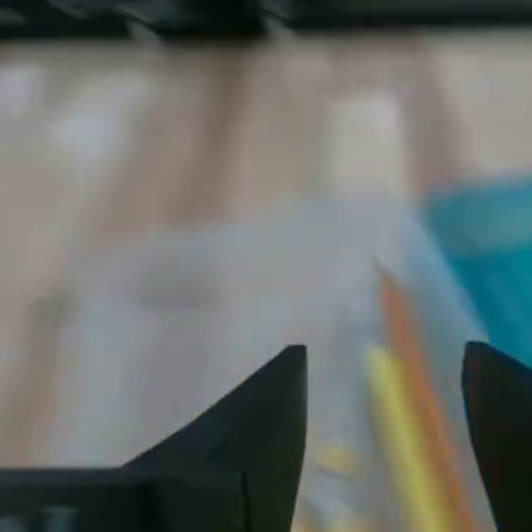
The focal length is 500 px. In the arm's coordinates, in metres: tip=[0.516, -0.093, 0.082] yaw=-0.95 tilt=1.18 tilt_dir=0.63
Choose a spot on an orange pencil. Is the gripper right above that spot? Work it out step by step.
Orange pencil: pixel (395, 316)
Where the gripper would land: (370, 515)
Error right in the picture ≈ 0.015 m
Error up in the picture ≈ 0.084 m
Picture right, in the arm's axes = (cos(yaw), sin(yaw)) = (cos(-0.95), sin(-0.95)) = (0.582, -0.813)
Picture up, in the arm's axes = (-sin(yaw), cos(yaw)) = (0.813, 0.582)
Move = error right × picture right + error up × picture up = 0.015 × (0.582, -0.813) + 0.084 × (0.813, 0.582) = (0.077, 0.037) m
Goal = tip + move = (0.516, -0.093) + (0.077, 0.037) = (0.593, -0.056) m
Distance to move = √(0.077² + 0.037²) = 0.085 m
Lined up (within 0.02 m)? 0.085 ≥ 0.02, so no
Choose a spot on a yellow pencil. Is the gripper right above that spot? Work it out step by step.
Yellow pencil: pixel (401, 441)
Where the gripper would land: (370, 515)
Error right in the picture ≈ 0.012 m
Error up in the picture ≈ 0.025 m
Picture right, in the arm's axes = (cos(yaw), sin(yaw)) = (cos(-0.95), sin(-0.95)) = (0.582, -0.813)
Picture up, in the arm's axes = (-sin(yaw), cos(yaw)) = (0.813, 0.582)
Move = error right × picture right + error up × picture up = 0.012 × (0.582, -0.813) + 0.025 × (0.813, 0.582) = (0.027, 0.005) m
Goal = tip + move = (0.516, -0.093) + (0.027, 0.005) = (0.543, -0.088) m
Distance to move = √(0.027² + 0.005²) = 0.027 m
Lined up (within 0.02 m)? 0.027 ≥ 0.02, so no
